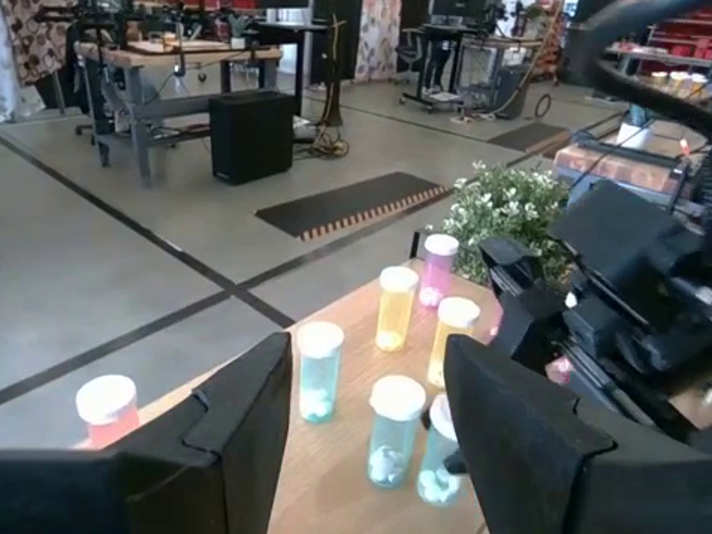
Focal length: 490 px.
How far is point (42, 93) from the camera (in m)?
4.390
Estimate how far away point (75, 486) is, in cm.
3.4
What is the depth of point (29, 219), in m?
2.685
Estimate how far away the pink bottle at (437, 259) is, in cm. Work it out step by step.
True size ≈ 6.4 cm
Endpoints: (427, 305), (443, 235)
Size in pixels = √((443 - 427)² + (305 - 235)²) = 72 px
Distance from the camera = focal length · true size / size in pixels = 490 · 6.4 / 72 = 43.6 cm
